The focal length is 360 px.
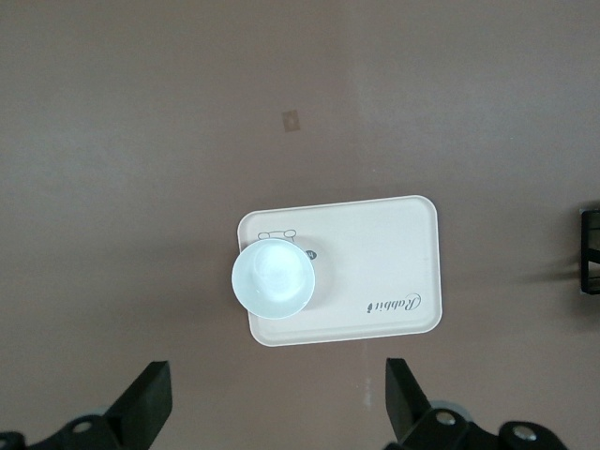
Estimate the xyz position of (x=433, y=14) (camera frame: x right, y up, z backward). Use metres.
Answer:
(0.188, 0.309, -0.519)

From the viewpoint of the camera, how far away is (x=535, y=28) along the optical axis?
51.8cm

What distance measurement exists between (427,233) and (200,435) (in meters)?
0.509

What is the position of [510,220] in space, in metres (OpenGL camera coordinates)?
(0.321, 0.013, -0.558)

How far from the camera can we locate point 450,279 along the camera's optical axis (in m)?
0.572

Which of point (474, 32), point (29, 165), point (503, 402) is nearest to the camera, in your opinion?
point (474, 32)

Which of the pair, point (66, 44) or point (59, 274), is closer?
point (66, 44)

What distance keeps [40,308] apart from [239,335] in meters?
0.331

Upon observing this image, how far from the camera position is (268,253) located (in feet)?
1.823

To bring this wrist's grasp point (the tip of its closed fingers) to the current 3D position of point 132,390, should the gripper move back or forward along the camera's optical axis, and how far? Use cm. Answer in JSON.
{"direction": "back", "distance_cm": 4.0}

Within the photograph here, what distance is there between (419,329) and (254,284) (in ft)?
0.897

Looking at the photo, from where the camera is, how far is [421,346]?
588mm

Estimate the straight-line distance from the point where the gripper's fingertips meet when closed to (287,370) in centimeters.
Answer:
46.7

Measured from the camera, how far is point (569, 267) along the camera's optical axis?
56.6 centimetres

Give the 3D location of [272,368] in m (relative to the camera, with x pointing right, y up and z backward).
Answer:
(-0.050, -0.231, -0.599)

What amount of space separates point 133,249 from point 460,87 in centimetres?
55.9

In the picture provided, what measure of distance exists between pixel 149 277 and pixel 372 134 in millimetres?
415

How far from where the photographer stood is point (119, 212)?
0.569 m

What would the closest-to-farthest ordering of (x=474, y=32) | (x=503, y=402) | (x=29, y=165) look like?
1. (x=474, y=32)
2. (x=29, y=165)
3. (x=503, y=402)

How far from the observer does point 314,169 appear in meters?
0.553

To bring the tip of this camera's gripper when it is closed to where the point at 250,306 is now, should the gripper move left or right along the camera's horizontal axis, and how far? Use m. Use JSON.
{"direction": "left", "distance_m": 0.066}

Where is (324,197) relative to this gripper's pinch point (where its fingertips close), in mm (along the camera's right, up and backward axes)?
(44, 111, -394)

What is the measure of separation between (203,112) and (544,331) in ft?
2.091

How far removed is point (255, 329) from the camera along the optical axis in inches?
23.17

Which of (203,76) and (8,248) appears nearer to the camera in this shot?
(203,76)

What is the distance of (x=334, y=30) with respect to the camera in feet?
1.723

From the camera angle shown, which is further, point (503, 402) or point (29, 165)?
point (503, 402)
